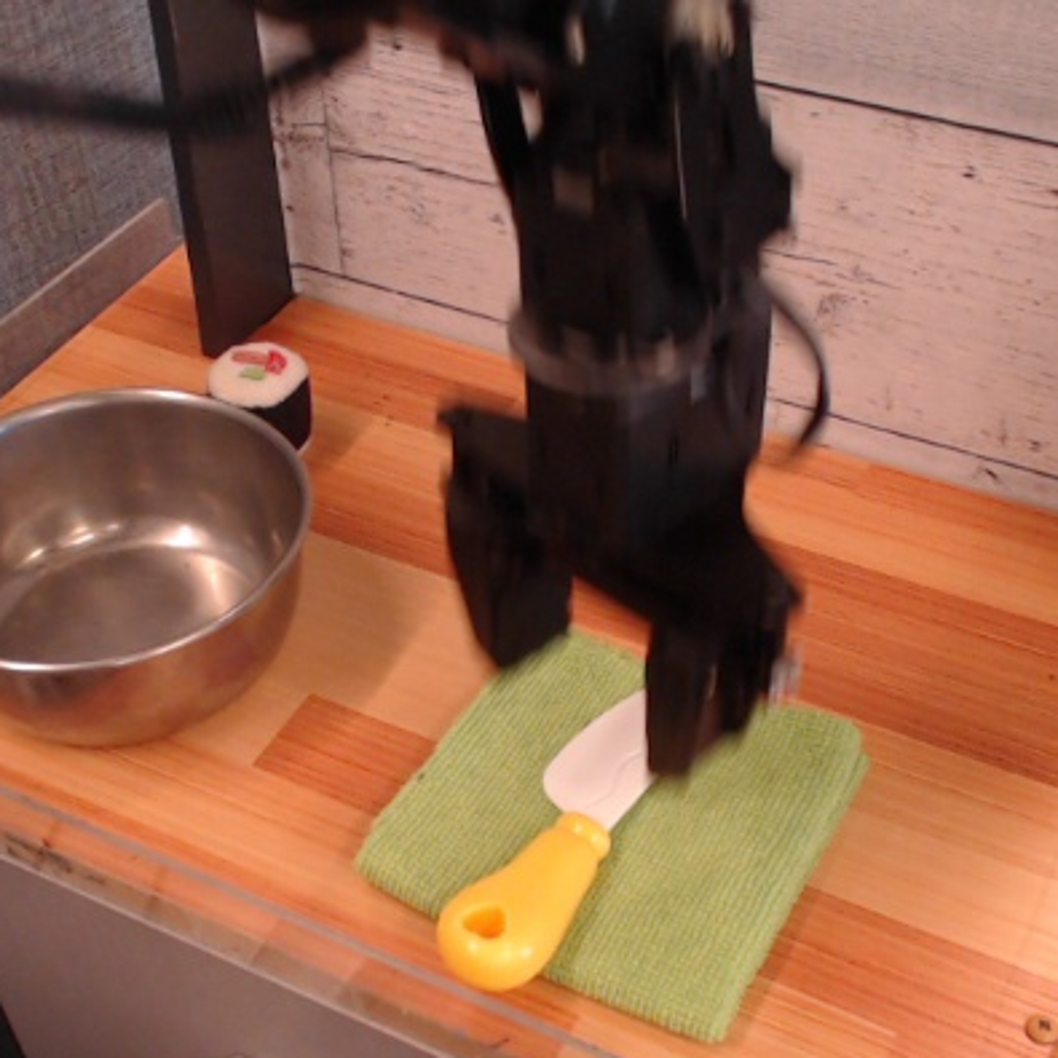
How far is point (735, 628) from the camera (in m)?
0.339
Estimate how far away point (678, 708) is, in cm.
35.2
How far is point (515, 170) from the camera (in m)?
0.298
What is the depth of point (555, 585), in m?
0.405
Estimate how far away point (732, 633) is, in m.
0.340
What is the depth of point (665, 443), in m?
0.333
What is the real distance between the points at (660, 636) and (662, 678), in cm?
1.0
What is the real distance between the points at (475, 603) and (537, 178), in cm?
12.6
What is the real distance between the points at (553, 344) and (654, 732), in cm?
9.6
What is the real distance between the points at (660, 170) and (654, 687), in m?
0.113
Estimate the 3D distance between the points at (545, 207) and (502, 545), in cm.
9.7
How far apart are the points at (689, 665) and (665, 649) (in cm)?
0.7
